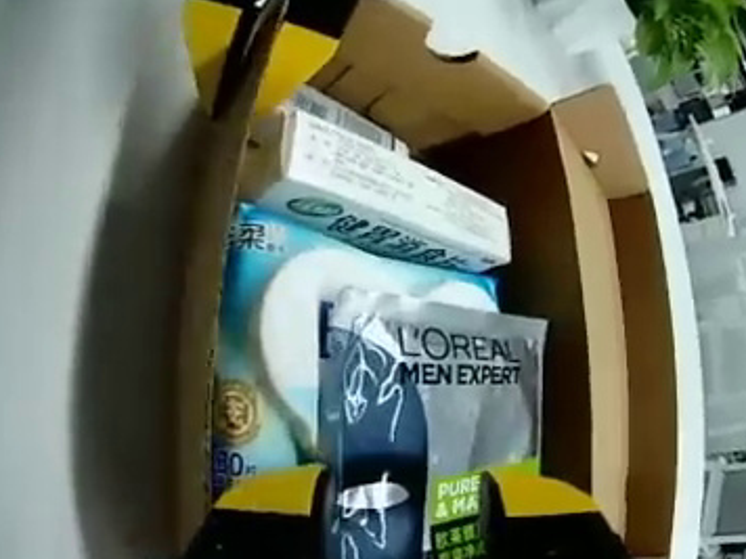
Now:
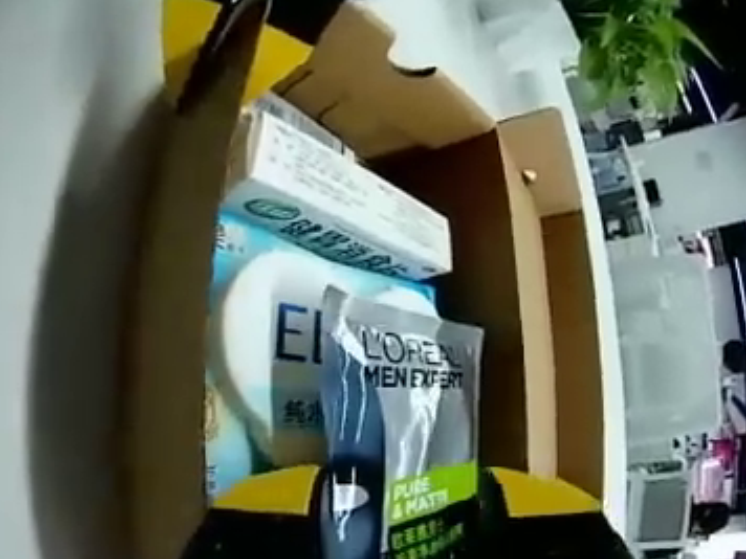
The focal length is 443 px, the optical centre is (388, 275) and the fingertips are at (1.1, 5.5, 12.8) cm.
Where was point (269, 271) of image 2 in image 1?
[312, 269]
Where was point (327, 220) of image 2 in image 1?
[373, 215]
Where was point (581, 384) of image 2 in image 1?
[655, 374]
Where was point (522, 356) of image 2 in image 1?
[587, 348]
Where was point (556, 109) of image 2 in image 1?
[610, 86]
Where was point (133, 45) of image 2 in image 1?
[166, 56]
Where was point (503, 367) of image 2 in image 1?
[572, 359]
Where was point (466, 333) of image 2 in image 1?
[526, 326]
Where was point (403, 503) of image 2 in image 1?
[448, 502]
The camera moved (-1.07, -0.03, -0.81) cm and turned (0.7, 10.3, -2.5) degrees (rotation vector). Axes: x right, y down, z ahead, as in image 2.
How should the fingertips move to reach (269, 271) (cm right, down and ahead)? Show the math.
In image 1: (312, 269)
Lens distortion: small
With the camera's turn undone = (312, 269) rotated by (-0.7, -10.3, 2.5) degrees = (227, 269)
Parallax in x = 227 − 269 = -42 px
Pixels from centre = 227 − 388 = -161 px
Depth = (focal length × move right − pixels from centre × move ahead) ÷ parallax = (443 × (-1.07) − (-161) × (-0.81)) ÷ (-42) = (-474.01 − 130.41) ÷ (-42) = -604.42 ÷ (-42) = 14.4 cm
Right of the camera = (x − centre x) × depth ÷ focal length = (269 − 388) × 14.4 ÷ 443 = -3.9 cm
Down from the camera = (y − centre y) × depth ÷ focal length = (271 − 275) × 14.4 ÷ 443 = -0.1 cm
Offset = (right, down, depth) − fingertips = (-3.9, -0.1, 14.4) − (1.1, 5.5, 12.8) = (-5.0, -5.6, 1.6) cm
Is that point where the fingertips would close? no
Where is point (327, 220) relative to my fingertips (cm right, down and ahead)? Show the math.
In image 1: (373, 215)
Lens distortion: small
With the camera's turn undone = (373, 215) rotated by (-0.7, -10.3, 2.5) degrees = (295, 217)
Parallax in x = 295 − 327 = -32 px
Pixels from centre = 295 − 388 = -93 px
Depth = (focal length × move right − pixels from centre × move ahead) ÷ parallax = (443 × (-1.07) − (-93) × (-0.81)) ÷ (-32) = (-474.01 − 75.33) ÷ (-32) = -549.34 ÷ (-32) = 17.2 cm
Right of the camera = (x − centre x) × depth ÷ focal length = (327 − 388) × 17.2 ÷ 443 = -2.4 cm
Down from the camera = (y − centre y) × depth ÷ focal length = (220 − 275) × 17.2 ÷ 443 = -2.1 cm
Offset = (right, down, depth) − fingertips = (-2.4, -2.1, 17.2) − (1.1, 5.5, 12.8) = (-3.5, -7.6, 4.4) cm
Is that point where the fingertips would close? no
